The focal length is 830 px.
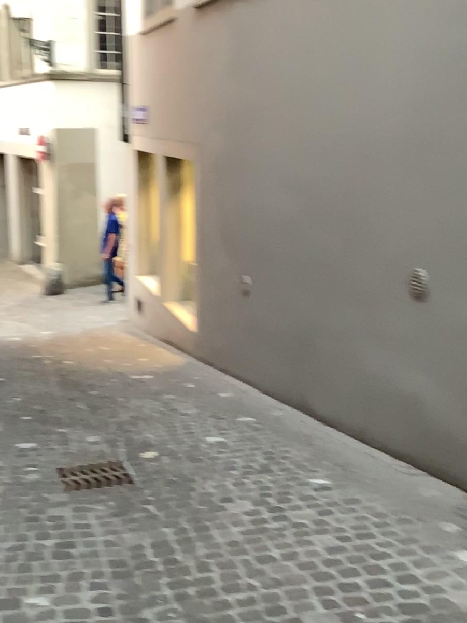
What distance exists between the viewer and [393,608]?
114 inches

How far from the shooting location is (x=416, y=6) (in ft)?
13.5

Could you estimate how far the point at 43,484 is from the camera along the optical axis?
429 cm

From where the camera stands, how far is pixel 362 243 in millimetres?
4815

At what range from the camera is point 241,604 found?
2.96 m

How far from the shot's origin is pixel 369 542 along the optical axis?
11.3 feet

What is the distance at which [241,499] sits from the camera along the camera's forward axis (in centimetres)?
402

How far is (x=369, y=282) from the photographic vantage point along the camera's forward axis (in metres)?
4.77

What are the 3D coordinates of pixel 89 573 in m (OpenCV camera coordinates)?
(-0.55, 1.01, 3.22)

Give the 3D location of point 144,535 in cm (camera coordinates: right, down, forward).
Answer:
(-38, 96, 361)

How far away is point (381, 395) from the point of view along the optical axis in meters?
4.74
